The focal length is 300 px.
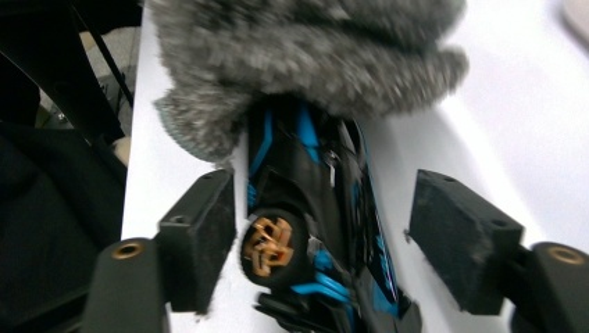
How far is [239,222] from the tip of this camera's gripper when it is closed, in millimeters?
53

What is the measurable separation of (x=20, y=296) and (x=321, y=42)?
248mm

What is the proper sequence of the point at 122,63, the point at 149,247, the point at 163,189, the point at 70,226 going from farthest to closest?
the point at 122,63 → the point at 70,226 → the point at 163,189 → the point at 149,247

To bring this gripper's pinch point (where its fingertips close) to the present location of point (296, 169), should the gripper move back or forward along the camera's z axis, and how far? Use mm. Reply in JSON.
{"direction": "back", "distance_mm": 32}

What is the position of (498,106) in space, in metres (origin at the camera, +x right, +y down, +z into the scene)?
(0.120, -0.035, 0.176)

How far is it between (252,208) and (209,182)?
0.057 feet

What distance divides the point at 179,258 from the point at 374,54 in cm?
7.9

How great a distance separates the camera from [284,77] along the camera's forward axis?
0.090 meters

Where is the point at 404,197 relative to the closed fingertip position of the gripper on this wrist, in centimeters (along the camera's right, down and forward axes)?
(4.8, 0.9, 4.1)

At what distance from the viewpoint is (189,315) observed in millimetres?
135

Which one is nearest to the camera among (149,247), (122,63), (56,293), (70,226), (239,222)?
(149,247)

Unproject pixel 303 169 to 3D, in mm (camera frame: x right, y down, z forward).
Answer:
(3, 1, 80)

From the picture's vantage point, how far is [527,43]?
0.653 feet

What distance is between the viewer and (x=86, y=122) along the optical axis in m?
0.438

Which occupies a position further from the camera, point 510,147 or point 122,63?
point 122,63

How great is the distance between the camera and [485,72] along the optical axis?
19.1cm

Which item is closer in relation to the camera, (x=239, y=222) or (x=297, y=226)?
(x=297, y=226)

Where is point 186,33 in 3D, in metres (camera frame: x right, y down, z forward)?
(-0.031, -0.039, 0.088)

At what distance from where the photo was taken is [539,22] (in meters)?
0.208

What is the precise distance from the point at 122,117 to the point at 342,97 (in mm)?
1315

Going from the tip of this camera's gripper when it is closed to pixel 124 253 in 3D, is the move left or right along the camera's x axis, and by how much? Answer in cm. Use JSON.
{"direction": "left", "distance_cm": 4.4}

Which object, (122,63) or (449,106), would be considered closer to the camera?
(449,106)

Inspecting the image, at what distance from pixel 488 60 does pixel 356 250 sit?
0.185m

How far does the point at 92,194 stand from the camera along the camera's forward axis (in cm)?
26.3

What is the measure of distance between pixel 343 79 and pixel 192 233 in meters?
0.061

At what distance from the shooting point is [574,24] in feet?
0.637

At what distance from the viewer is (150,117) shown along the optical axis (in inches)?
8.28
